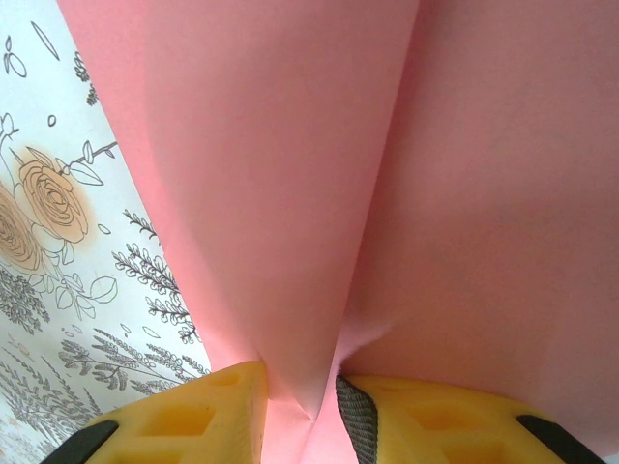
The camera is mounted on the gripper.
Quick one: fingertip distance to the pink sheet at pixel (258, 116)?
6.3 cm
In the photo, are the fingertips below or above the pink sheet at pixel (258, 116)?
below
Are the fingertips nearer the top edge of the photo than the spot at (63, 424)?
yes
